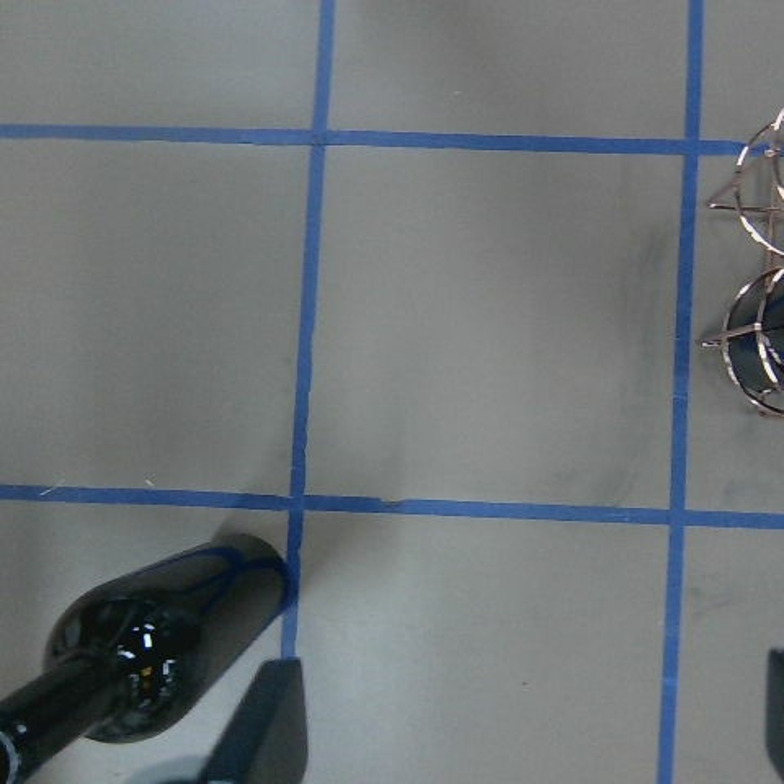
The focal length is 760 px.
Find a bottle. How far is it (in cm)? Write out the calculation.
Pixel: (138, 649)
Opposite edges: (61, 616), (170, 724)
Apparent span = sqrt((170 - 61)^2 + (724 - 616)^2) = 153 px
Actual span ≈ 6.7 cm
Distance from the camera = focal length * actual span / apparent span = 760 * 6.7 / 153 = 33.3 cm
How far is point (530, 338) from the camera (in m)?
0.488
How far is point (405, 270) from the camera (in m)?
0.492
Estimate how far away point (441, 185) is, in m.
0.492
